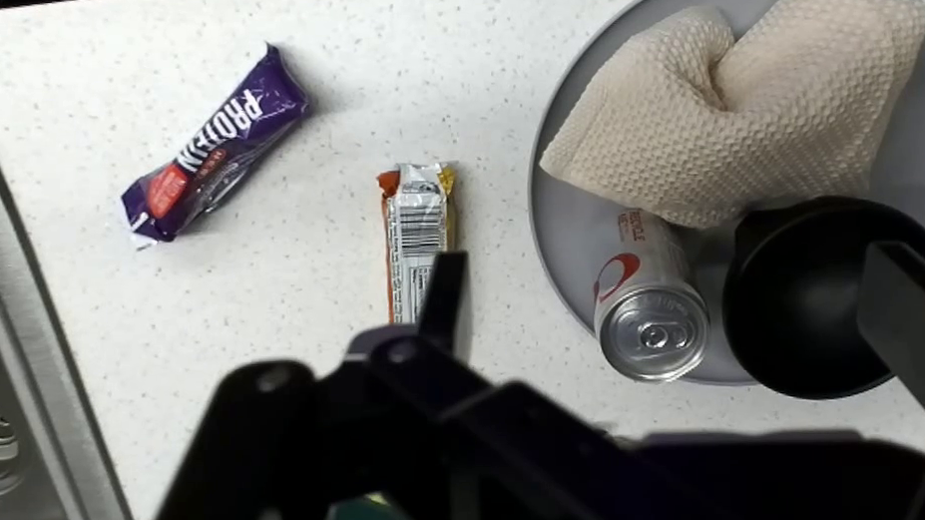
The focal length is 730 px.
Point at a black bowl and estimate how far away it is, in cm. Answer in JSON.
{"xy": [803, 311], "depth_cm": 45.0}
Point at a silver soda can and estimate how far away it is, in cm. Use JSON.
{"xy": [654, 330], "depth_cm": 37.0}
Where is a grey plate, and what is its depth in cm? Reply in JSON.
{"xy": [572, 244], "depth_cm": 45.4}
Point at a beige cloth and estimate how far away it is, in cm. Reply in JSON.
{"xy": [761, 102], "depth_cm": 36.9}
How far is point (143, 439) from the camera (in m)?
0.506
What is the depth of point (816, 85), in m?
0.363
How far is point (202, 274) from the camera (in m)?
0.465
